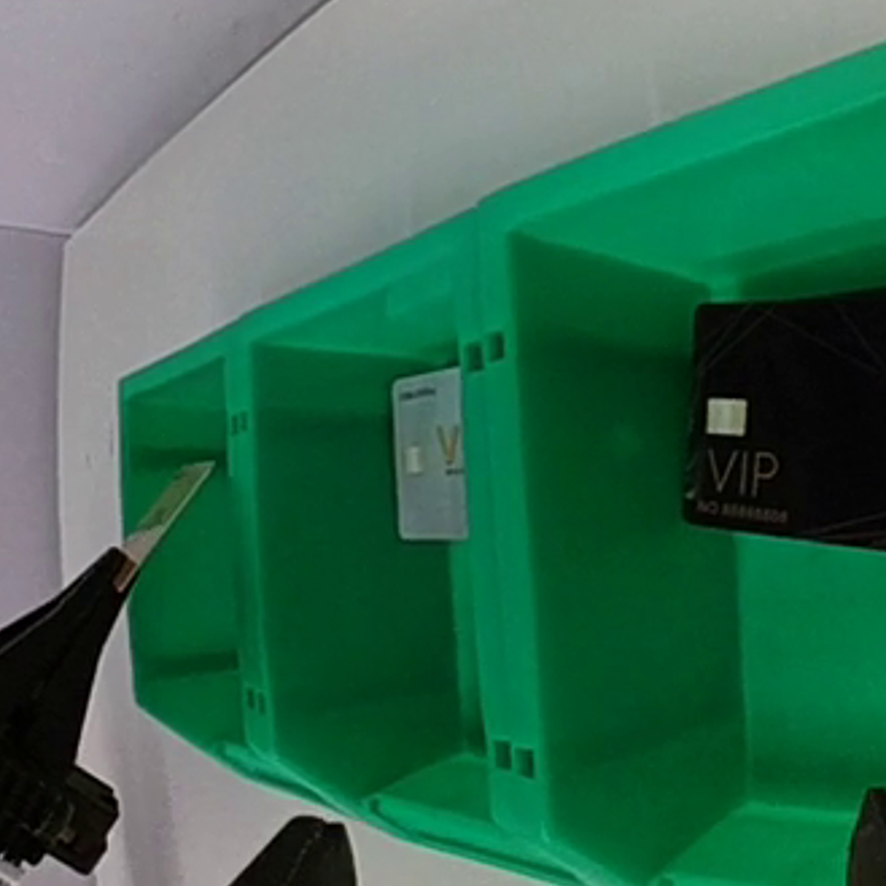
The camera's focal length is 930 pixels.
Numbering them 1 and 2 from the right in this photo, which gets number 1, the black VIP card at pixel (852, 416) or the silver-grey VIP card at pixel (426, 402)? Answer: The black VIP card
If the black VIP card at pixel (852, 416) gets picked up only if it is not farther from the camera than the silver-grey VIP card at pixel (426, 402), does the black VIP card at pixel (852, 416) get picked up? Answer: Yes
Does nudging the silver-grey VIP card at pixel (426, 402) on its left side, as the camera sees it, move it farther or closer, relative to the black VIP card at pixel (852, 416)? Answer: Closer
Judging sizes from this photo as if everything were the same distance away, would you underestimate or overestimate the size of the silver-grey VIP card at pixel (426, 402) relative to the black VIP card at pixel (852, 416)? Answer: Underestimate
